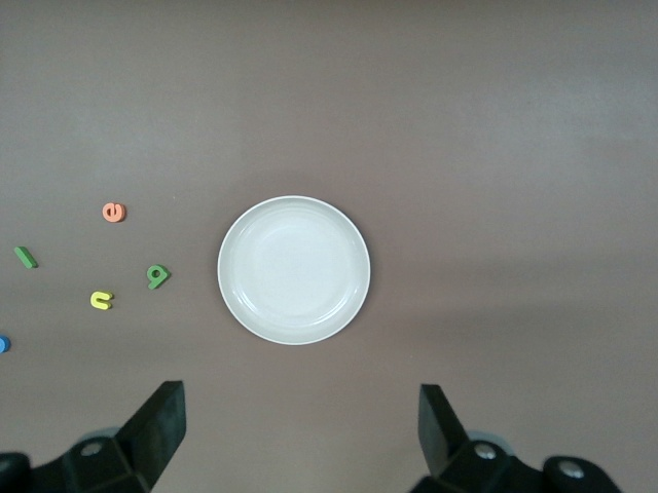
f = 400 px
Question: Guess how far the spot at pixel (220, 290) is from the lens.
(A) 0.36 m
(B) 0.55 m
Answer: (B) 0.55 m

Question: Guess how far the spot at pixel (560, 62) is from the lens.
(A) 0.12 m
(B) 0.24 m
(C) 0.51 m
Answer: (C) 0.51 m

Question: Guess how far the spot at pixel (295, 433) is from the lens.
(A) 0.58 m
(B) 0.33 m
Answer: (A) 0.58 m

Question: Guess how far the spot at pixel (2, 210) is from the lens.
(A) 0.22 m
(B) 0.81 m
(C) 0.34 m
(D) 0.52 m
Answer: (D) 0.52 m

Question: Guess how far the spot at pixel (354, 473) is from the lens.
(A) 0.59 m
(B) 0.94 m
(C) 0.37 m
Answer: (A) 0.59 m

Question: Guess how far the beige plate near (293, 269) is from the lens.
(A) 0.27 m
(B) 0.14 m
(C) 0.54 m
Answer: (C) 0.54 m

